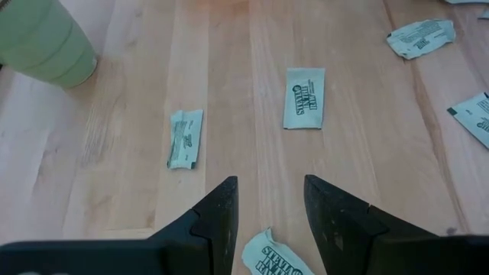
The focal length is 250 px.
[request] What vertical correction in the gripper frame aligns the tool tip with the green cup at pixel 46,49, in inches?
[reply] up 2.3 in
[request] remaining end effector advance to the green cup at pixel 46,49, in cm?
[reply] 15.6 cm
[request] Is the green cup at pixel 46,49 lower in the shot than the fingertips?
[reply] no
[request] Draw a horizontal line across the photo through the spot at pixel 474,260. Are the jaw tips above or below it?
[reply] above
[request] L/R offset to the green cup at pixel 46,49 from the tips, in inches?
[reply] left 8.1 in
